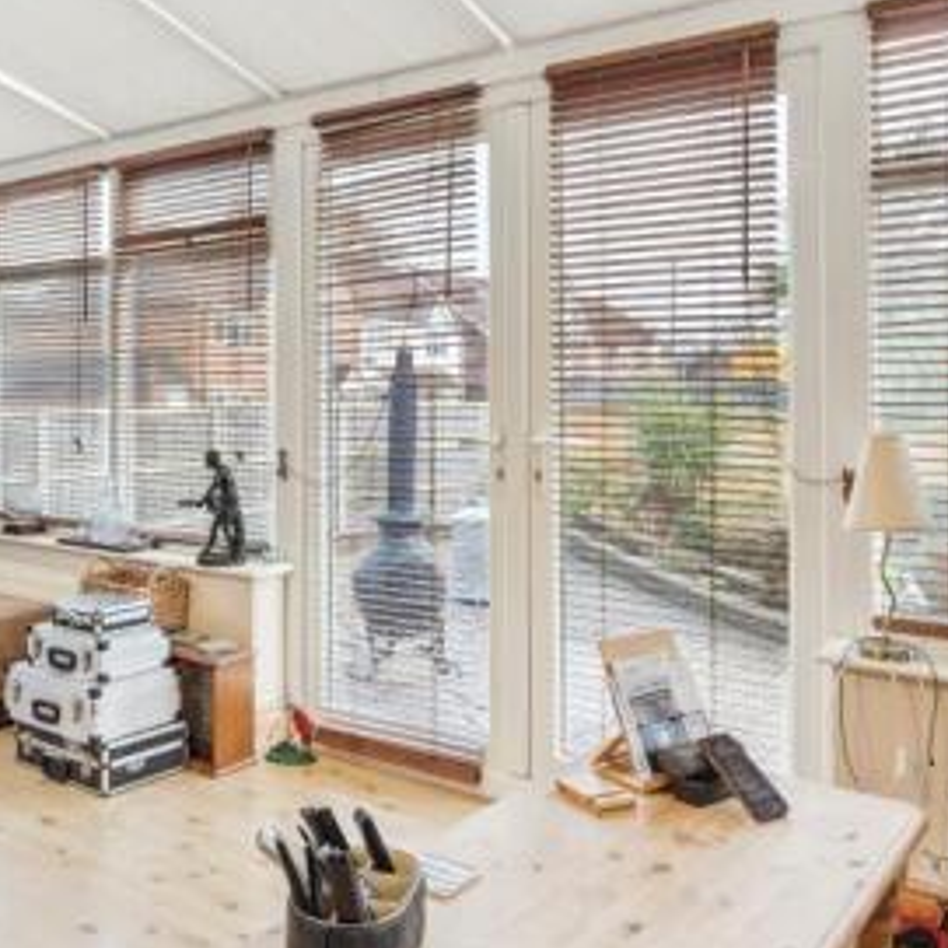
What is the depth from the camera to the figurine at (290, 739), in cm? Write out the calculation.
Opposite edges: (290, 703), (290, 767)
True size across the view ≈ 20.4 cm
Size in pixels = 767 − 703 = 64 px
Focal length ≈ 1020 px
Distance = focal length × true size ÷ size in pixels = 1020 × 20.4 ÷ 64 = 325.1 cm
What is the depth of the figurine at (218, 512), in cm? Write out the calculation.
Opposite edges: (205, 449), (231, 564)
True size across the view ≈ 39.7 cm
Size in pixels = √((231 − 205)² + (564 − 449)²) = 118 px
Distance = focal length × true size ÷ size in pixels = 1020 × 39.7 ÷ 118 = 343.2 cm
